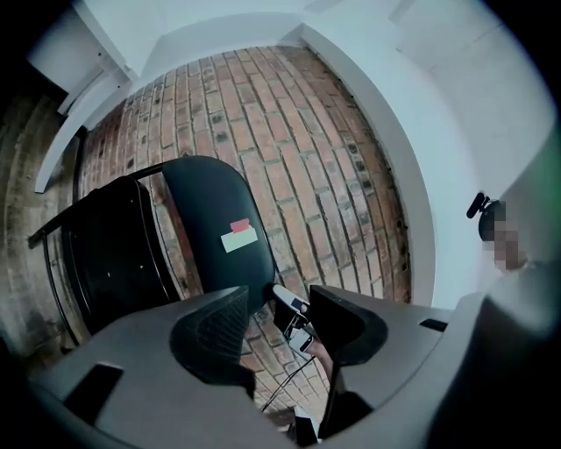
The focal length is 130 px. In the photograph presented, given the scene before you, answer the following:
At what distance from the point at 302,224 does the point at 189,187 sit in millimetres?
293

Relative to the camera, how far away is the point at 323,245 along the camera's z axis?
0.361 metres

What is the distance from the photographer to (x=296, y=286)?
349 millimetres

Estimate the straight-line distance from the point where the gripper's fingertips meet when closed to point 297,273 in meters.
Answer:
0.257

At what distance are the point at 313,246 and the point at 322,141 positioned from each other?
32.3 cm

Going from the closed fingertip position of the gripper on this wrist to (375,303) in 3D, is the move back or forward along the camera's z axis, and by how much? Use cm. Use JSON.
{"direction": "back", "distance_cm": 5.8}

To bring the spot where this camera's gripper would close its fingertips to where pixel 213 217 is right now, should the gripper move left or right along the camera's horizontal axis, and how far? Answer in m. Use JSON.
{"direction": "left", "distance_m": 0.152}

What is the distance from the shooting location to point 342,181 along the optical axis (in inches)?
14.63

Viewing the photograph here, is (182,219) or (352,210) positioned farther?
(352,210)

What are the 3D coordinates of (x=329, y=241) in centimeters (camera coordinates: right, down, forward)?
(14.1, 5.2, 36.3)

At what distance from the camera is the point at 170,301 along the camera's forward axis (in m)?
0.295

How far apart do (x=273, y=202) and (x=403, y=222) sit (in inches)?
19.82

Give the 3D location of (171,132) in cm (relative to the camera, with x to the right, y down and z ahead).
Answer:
(-34.6, -29.0, 30.4)

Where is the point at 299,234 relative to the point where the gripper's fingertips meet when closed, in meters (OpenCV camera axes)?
(0.045, -0.023, 0.241)

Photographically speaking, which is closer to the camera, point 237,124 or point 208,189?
point 208,189

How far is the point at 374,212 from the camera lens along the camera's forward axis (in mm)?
386

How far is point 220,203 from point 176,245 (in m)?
0.185

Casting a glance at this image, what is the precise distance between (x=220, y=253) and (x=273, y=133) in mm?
355

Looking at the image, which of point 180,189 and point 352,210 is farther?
point 352,210

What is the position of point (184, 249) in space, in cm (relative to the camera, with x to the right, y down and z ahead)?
(-25.5, 7.0, 30.8)

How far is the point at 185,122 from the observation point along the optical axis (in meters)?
0.310

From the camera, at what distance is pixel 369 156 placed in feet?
1.274

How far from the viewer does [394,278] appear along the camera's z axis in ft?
1.314

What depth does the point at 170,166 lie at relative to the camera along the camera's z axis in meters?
0.244

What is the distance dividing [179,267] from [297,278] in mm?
331
